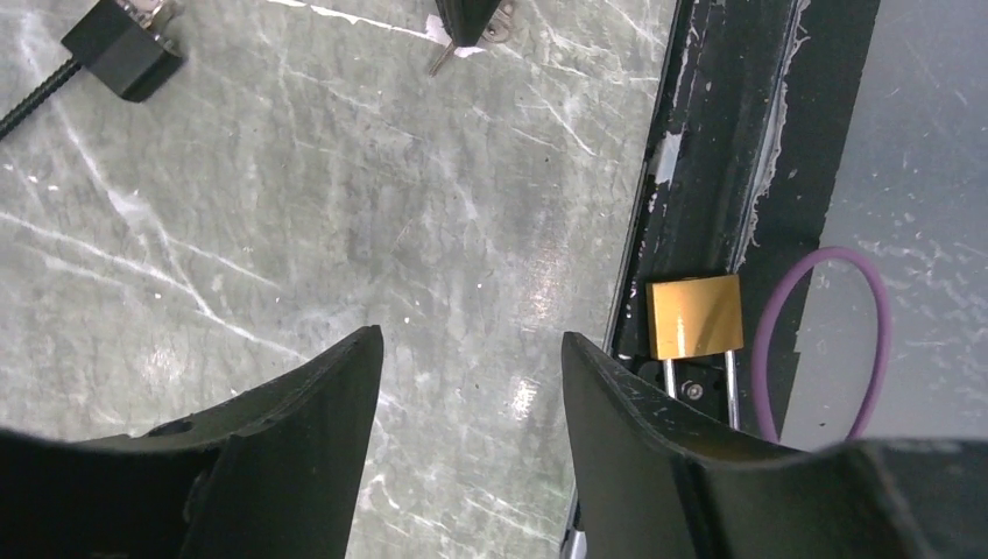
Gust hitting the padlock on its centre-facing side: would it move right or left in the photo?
right

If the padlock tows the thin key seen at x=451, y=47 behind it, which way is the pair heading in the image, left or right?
right

